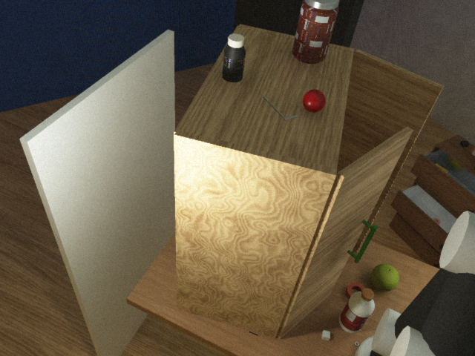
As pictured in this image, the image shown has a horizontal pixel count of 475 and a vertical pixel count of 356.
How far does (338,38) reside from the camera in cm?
209.7

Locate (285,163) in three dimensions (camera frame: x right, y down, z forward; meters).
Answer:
(0.079, -0.024, 0.699)

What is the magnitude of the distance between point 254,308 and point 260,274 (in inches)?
6.24

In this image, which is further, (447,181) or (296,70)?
(447,181)

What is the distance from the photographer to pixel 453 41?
9.692 ft

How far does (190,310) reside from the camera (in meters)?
1.15

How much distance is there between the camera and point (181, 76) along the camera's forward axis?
337.3cm

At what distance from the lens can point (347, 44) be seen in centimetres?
230.5

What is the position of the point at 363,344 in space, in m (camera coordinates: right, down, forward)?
(0.330, 0.437, 1.113)

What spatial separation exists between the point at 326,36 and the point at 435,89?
0.27 meters

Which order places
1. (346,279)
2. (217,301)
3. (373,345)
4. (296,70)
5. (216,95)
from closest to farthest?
(216,95)
(296,70)
(373,345)
(217,301)
(346,279)

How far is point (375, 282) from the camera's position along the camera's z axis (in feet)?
4.08

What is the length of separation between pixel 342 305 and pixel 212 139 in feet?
2.46

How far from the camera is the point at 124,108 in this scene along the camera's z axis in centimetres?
113.2

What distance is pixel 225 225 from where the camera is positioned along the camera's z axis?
85.4 centimetres

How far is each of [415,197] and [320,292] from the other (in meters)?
1.42

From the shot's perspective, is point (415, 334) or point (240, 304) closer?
point (415, 334)
